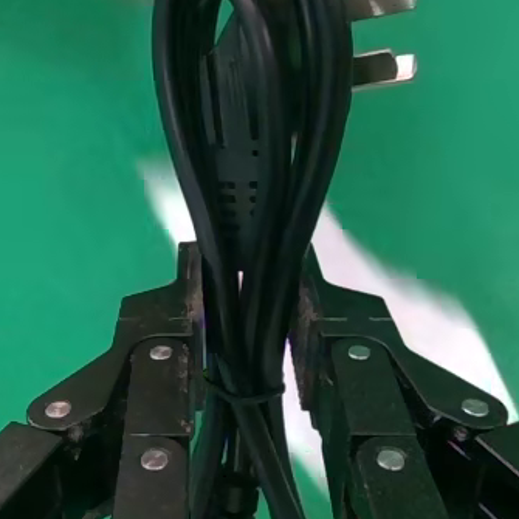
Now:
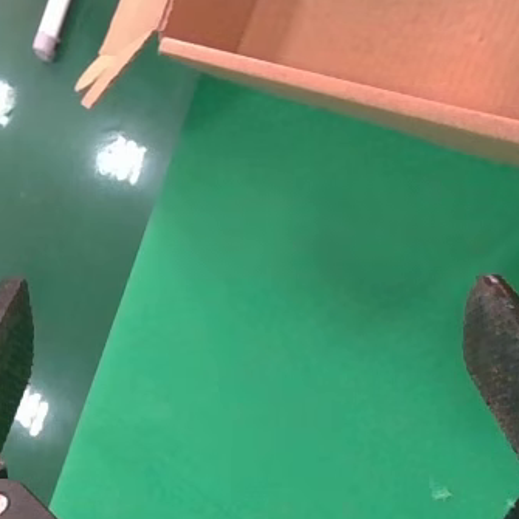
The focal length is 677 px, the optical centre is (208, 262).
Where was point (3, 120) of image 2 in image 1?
out of view
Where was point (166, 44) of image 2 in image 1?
out of view
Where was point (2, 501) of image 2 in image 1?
on the gripper
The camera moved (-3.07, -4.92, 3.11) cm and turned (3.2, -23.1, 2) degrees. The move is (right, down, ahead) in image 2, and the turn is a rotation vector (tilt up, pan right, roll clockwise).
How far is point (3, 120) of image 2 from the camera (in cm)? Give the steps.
Match in image 1: out of view, so can't triangulate
Depth ≈ 187.9 cm
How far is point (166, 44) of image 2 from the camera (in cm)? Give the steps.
Match in image 1: out of view, so can't triangulate
Depth ≈ 30.0 cm
